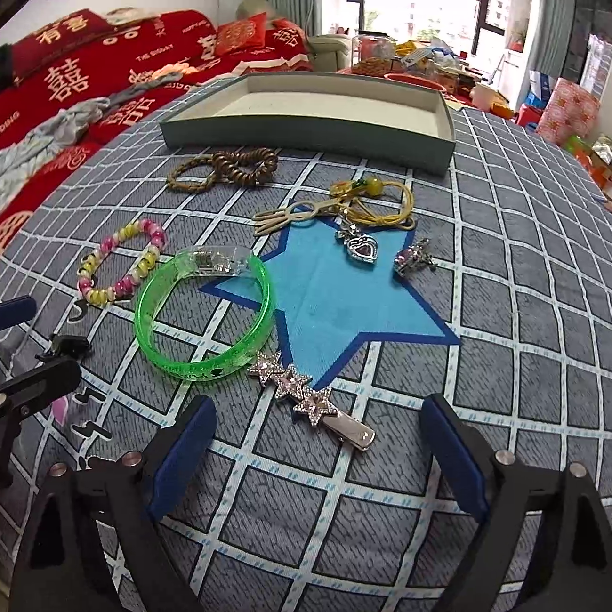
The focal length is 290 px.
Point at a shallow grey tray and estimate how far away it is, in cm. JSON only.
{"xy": [360, 116], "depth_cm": 26.7}
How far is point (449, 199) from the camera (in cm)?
19.0
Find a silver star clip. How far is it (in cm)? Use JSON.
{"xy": [315, 404], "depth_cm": 11.2}
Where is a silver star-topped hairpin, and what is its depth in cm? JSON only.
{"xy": [266, 366], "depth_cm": 12.3}
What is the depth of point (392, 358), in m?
0.13
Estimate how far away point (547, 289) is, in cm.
15.1
